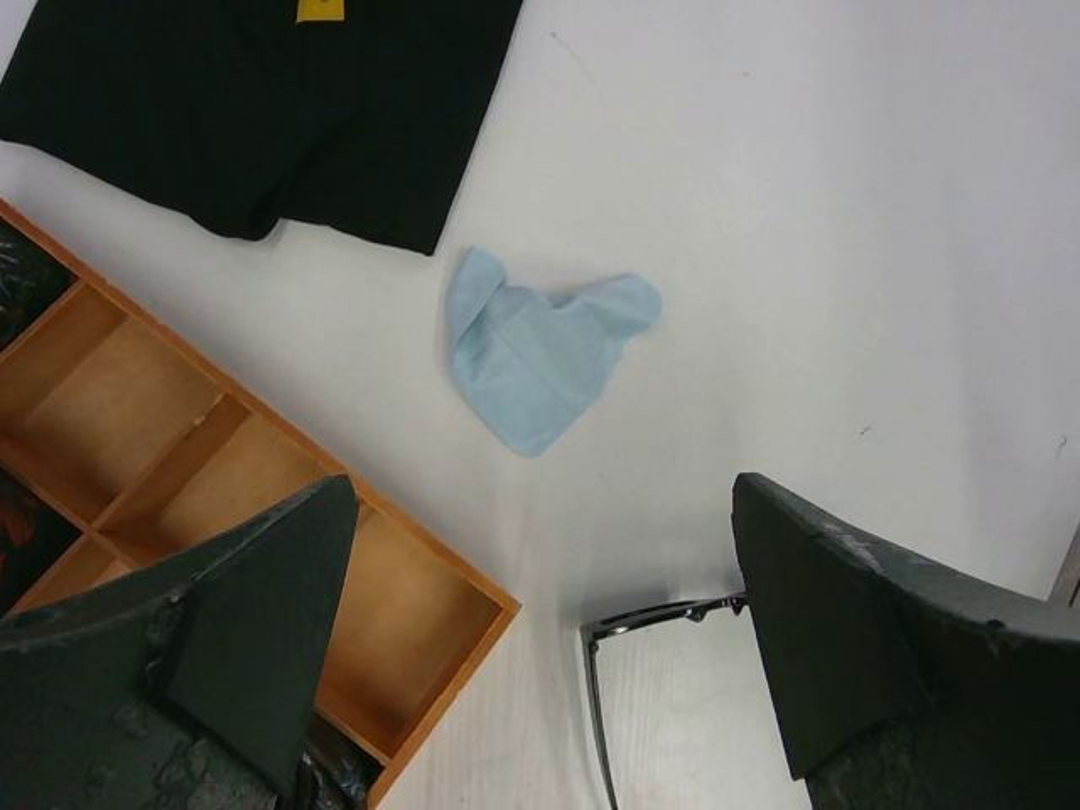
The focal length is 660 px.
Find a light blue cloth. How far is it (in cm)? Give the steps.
Location: (534, 355)
Edges: (457, 272), (603, 384)
Size in the image = sqrt((603 - 457)^2 + (384 - 272)^2) = 184 px
Real size ≈ 10.4 cm
Depth = focal length * real size / size in the image = 660 * 10.4 / 184 = 37.3 cm
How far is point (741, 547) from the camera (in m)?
0.142
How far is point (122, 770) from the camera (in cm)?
6.9
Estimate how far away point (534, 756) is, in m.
0.336
